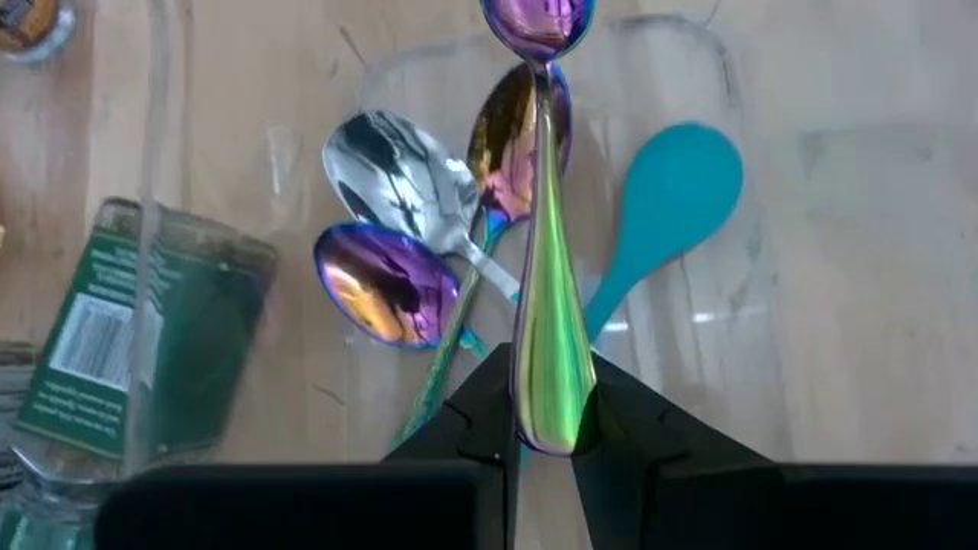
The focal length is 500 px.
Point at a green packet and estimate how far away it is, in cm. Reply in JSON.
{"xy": [208, 265], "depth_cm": 15.2}
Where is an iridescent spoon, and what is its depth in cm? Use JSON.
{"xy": [547, 419], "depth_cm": 7.7}
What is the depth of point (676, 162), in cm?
16.2
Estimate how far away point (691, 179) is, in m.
0.160
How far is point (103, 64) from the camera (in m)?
0.216
